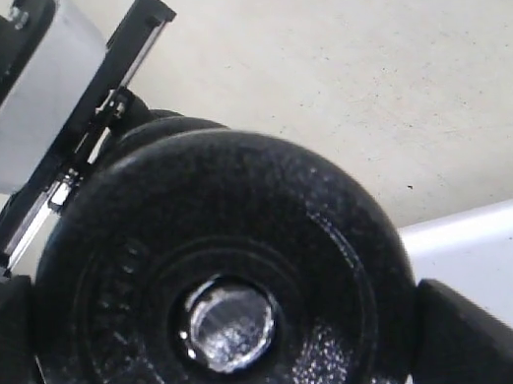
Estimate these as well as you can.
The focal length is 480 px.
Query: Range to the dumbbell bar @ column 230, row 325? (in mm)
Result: Around 88 millimeters.
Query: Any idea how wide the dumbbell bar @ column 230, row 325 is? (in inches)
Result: My estimate is 0.6 inches.
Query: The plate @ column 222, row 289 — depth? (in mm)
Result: I'd say 90 millimeters.
